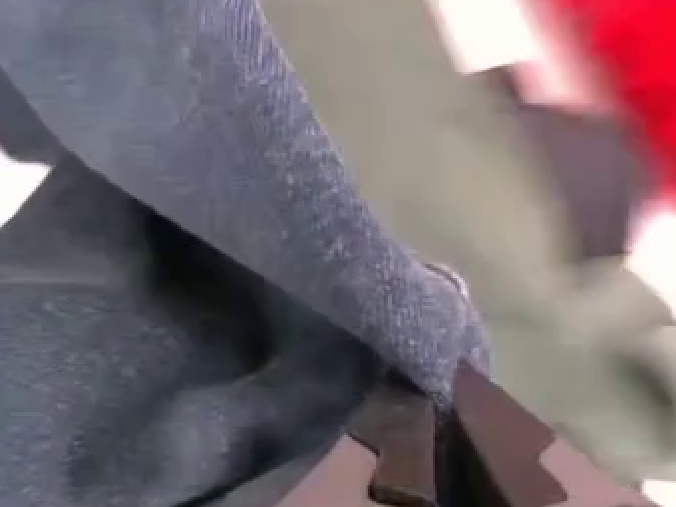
**I'm checking: the spot at pixel 573,48 further than 30 cm from the camera? (Y/N)**
Y

**I'm checking: the spot at pixel 438,195 further than 50 cm from the camera? (Y/N)**
N

**I'm checking: the spot at pixel 325,205 further than 21 cm from the camera? (Y/N)**
N

**I'm checking: the spot at pixel 374,100 further than 60 cm from the camera? (Y/N)**
N

**I'm checking: the spot at pixel 649,2 further than 20 cm from the camera? (Y/N)**
Y

**I'm checking: the spot at pixel 627,430 further than 60 cm from the camera? (Y/N)**
N

**So how far away from us is the spot at pixel 474,490 in this picture?**
About 7.2 cm

**how far is it the spot at pixel 325,205 to the spot at pixel 474,490**
About 5.1 cm

